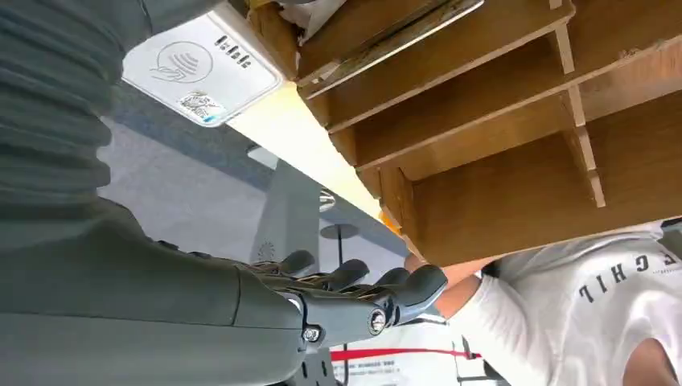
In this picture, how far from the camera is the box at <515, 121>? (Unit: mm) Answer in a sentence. Seen from the camera, the box at <515, 121> lies at a depth of 194 mm.
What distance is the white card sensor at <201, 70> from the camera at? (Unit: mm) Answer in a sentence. The estimated depth of the white card sensor at <201, 70> from the camera is 202 mm.
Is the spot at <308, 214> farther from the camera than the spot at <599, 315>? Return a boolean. true
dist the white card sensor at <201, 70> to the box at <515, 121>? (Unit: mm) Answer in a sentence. The real-world distance between the white card sensor at <201, 70> and the box at <515, 121> is approximately 182 mm.
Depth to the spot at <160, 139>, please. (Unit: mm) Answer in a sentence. The spot at <160, 139> has a depth from the camera of 1482 mm.
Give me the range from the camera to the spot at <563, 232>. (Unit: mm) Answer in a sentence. The depth at the spot at <563, 232> is 176 mm.
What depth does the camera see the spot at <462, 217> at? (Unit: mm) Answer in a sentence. From the viewpoint of this photo, the spot at <462, 217> is 209 mm away.
